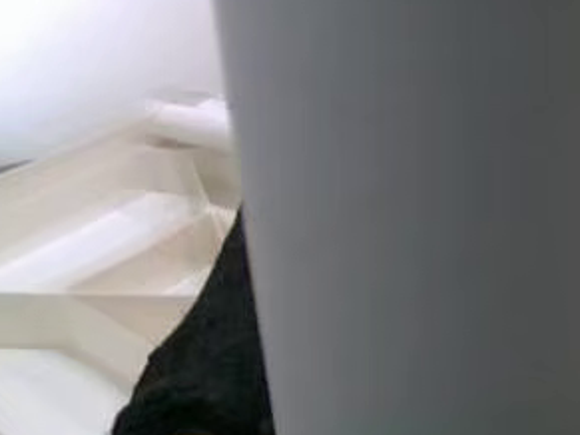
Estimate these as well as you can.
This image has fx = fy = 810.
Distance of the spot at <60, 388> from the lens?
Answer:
393 mm or so.
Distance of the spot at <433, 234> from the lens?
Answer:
59 mm or so.
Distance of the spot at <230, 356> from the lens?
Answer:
67 mm or so.
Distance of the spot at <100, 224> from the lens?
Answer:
542 mm or so.
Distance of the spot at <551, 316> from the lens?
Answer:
59 mm or so.
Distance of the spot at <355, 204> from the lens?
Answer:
61 mm or so.
